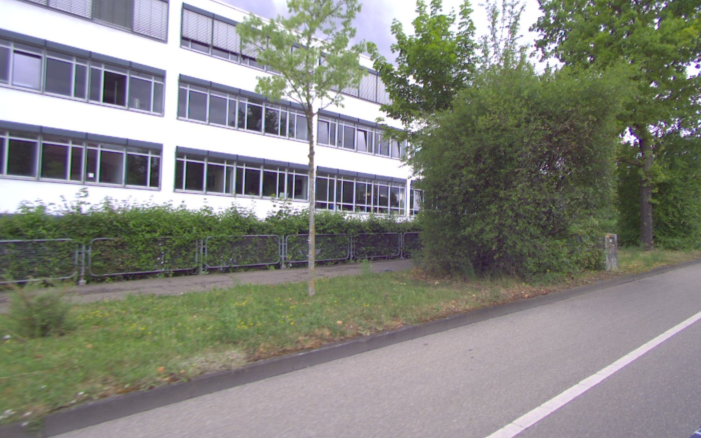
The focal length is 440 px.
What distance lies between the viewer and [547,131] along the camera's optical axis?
28.5ft

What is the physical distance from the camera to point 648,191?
17392 mm

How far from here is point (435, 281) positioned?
9.11 metres

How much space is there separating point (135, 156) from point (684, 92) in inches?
1069

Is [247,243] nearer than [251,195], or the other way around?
[247,243]

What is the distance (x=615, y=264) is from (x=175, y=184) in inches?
826

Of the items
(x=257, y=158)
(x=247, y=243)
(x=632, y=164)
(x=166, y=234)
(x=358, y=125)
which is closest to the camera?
(x=166, y=234)

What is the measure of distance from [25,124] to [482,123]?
19548 millimetres

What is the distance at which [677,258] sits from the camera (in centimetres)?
1391

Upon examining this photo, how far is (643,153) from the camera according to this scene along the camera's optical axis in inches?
794

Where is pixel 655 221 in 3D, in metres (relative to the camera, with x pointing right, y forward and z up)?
(12.06, 17.38, -0.08)

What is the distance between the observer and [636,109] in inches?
591

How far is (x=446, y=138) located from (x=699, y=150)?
15478 mm

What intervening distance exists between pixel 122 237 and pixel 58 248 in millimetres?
1205

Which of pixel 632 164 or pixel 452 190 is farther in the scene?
pixel 632 164

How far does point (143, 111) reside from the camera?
21918mm

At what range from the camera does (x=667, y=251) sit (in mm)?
15961

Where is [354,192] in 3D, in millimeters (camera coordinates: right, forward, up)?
(369, 38419, 2199)

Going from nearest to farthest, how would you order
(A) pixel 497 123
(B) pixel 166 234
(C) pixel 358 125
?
(A) pixel 497 123 → (B) pixel 166 234 → (C) pixel 358 125

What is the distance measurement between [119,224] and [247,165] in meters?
18.4

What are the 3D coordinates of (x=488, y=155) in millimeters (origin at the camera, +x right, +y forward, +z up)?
(2677, 8558, 1188)

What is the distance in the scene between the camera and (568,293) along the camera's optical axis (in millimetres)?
8355

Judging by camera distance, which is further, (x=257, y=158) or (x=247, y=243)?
(x=257, y=158)
